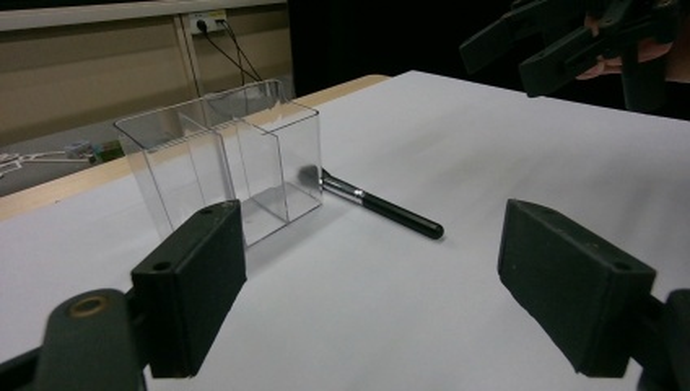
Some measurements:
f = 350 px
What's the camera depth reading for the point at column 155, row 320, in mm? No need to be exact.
61mm
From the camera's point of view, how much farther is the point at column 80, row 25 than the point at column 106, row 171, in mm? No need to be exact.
811mm
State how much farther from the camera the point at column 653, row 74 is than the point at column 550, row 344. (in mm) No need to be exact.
52mm
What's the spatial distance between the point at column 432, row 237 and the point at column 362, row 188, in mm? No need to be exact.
94mm
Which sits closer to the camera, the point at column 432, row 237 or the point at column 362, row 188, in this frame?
the point at column 432, row 237
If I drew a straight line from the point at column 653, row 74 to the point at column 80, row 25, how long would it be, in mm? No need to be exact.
1593mm
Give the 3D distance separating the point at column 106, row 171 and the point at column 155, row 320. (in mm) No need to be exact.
440mm
